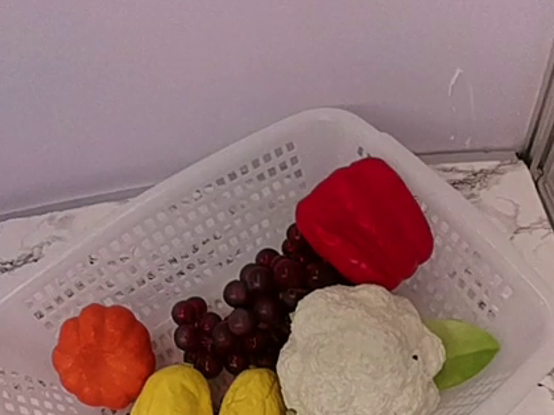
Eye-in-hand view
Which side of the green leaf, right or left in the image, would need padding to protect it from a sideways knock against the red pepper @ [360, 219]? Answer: left
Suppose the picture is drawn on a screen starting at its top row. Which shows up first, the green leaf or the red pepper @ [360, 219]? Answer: the red pepper
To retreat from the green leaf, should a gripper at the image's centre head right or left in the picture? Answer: left
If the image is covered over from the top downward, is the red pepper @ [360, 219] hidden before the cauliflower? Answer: yes
